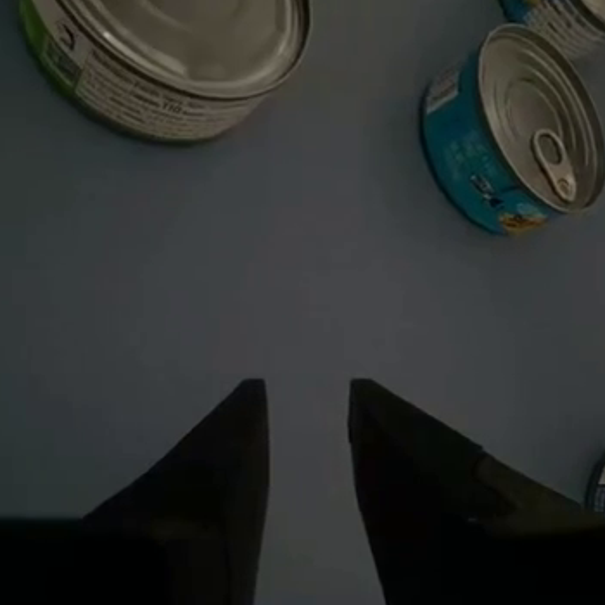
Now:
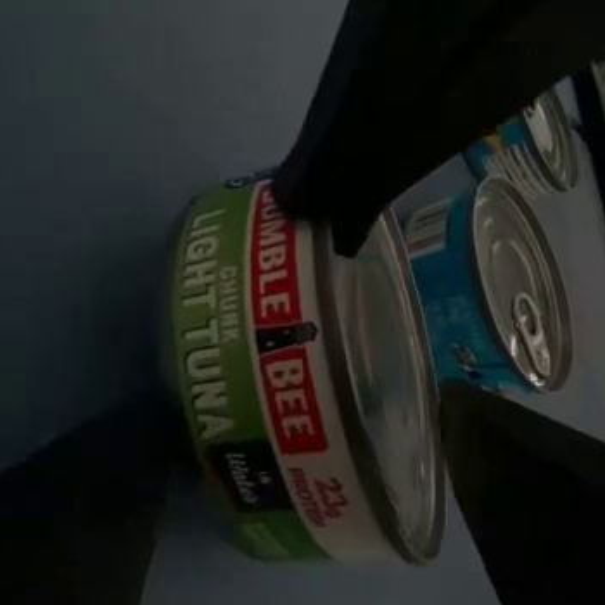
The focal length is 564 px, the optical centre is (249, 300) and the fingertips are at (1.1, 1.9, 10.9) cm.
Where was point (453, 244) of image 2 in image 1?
[463, 90]
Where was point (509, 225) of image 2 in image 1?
[528, 67]
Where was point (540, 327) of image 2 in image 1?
[565, 157]
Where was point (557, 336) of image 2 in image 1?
[592, 162]
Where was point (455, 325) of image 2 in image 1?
[471, 158]
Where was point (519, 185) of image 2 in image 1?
[562, 33]
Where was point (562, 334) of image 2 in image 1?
[597, 160]
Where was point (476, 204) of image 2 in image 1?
[483, 50]
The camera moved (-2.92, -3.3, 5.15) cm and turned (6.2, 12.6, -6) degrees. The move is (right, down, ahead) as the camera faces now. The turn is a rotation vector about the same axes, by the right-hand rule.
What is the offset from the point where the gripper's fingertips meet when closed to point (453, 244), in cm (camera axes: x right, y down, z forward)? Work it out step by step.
Match in image 1: (463, 90)
Lens distortion: small
Corrected for the turn = (463, 90) rotated by (-6.2, -12.6, 6) degrees = (341, 182)
Shift in x = 341 − 453 = -112 px
Pixels from centre = 341 − 249 = 92 px
Depth = (focal length × move right − pixels from centre × move ahead) ÷ shift = (564 × (-2.92) − 92 × 5.15) ÷ (-112) = (-1646.88 − 473.8) ÷ (-112) = -2120.68 ÷ (-112) = 18.9 cm
Right of the camera = (x − centre x) × depth ÷ focal length = (453 − 249) × 18.9 ÷ 564 = 6.8 cm
Down from the camera = (y − centre y) × depth ÷ focal length = (244 − 300) × 18.9 ÷ 564 = -1.9 cm
From the fingertips = (right, down, depth) − fingertips = (6.8, -1.9, 18.9) − (1.1, 1.9, 10.9) = (5.7, -3.8, 8.0) cm
Would closing now pinch that exact spot? no
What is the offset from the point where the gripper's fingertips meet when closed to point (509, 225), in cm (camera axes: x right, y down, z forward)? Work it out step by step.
Match in image 1: (528, 67)
Lens distortion: small
Corrected for the turn = (528, 67) rotated by (-6.2, -12.6, 6) degrees = (397, 172)
Shift in x = 397 − 509 = -112 px
Pixels from centre = 397 − 249 = 148 px
Depth = (focal length × move right − pixels from centre × move ahead) ÷ shift = (564 × (-2.92) − 148 × 5.15) ÷ (-112) = (-1646.88 − 762.2) ÷ (-112) = -2409.08 ÷ (-112) = 21.5 cm
Right of the camera = (x − centre x) × depth ÷ focal length = (509 − 249) × 21.5 ÷ 564 = 9.9 cm
Down from the camera = (y − centre y) × depth ÷ focal length = (225 − 300) × 21.5 ÷ 564 = -2.9 cm
From the fingertips = (right, down, depth) − fingertips = (9.9, -2.9, 21.5) − (1.1, 1.9, 10.9) = (8.8, -4.8, 10.6) cm
Would closing now pinch that exact spot? no
